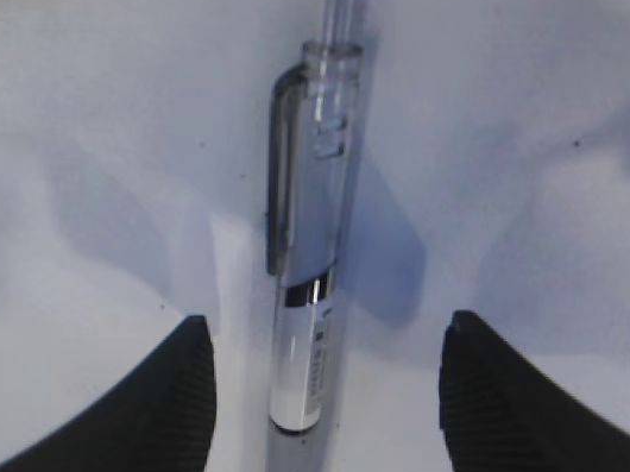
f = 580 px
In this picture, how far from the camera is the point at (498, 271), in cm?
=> 12.5
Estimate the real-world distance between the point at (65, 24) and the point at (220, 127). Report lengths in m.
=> 0.033
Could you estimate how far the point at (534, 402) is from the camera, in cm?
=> 8.4
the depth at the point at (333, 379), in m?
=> 0.141
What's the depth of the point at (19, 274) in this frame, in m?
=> 0.134
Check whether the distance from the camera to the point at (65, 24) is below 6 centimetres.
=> no
